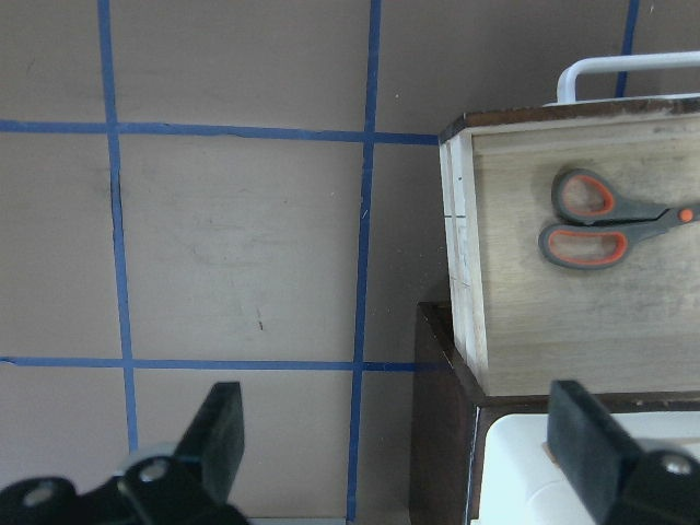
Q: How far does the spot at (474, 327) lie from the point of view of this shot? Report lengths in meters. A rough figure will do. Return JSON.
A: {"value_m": 0.36}
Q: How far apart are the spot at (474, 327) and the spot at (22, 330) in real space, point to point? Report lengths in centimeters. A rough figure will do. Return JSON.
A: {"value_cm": 45}
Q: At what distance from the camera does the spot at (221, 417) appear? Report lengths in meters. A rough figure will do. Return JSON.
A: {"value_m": 0.12}
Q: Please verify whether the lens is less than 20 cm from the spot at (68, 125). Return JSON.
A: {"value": false}
